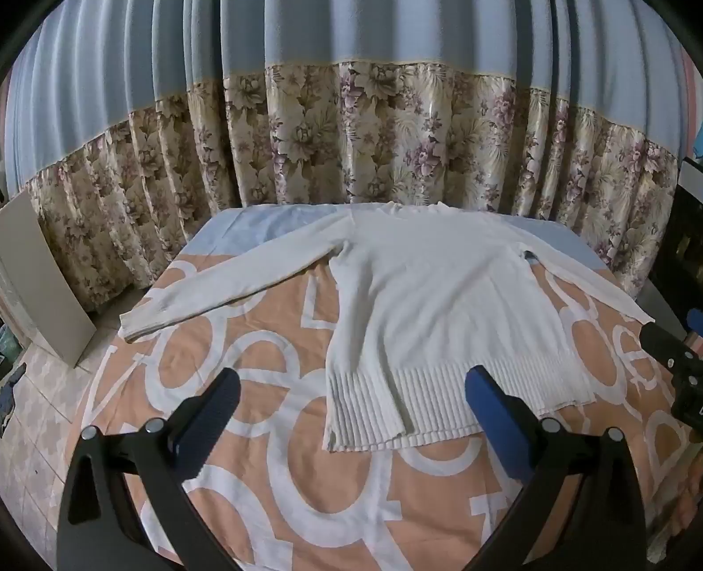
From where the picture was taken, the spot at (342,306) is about 37 cm away.
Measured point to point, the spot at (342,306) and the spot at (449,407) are 19 cm apart.
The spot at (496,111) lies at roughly 58 cm from the camera.
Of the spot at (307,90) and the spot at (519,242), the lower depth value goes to the spot at (519,242).
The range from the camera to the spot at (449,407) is 26 cm.
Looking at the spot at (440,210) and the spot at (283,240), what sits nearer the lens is the spot at (283,240).
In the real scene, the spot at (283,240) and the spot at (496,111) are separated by 69 cm, point to point.
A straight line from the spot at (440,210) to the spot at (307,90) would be 53 cm long.
